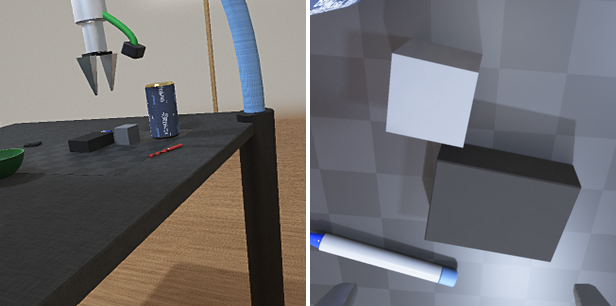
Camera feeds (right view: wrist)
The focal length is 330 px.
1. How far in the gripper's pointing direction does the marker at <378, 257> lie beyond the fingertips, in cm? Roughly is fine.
11
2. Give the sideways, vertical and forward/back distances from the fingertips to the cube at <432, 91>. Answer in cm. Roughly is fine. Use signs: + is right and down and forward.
-2, -3, 8
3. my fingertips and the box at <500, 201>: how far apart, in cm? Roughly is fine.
10
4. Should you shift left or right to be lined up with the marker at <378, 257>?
left
